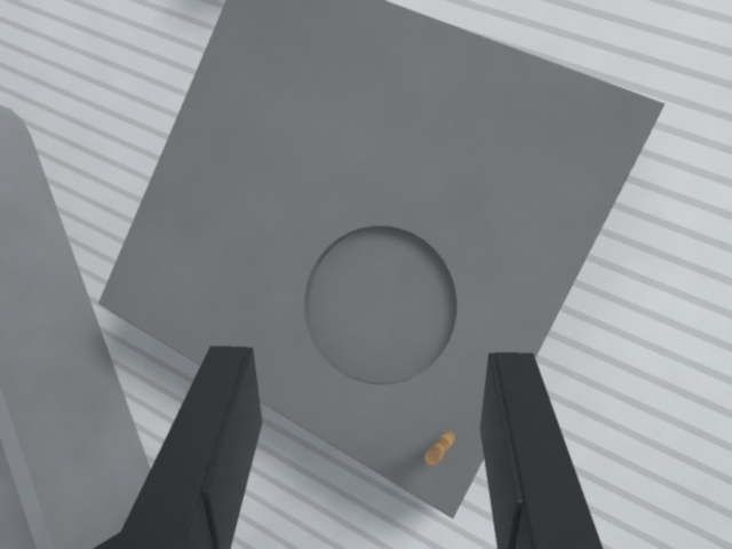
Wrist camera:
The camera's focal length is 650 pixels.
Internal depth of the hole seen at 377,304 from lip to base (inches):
0.2 inches
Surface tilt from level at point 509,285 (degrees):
0 deg
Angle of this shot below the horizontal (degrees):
72 deg
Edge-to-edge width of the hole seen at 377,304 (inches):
2.0 inches
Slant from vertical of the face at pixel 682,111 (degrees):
90 deg
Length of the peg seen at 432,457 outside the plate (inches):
1.0 inches
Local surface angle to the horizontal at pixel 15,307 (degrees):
90 deg
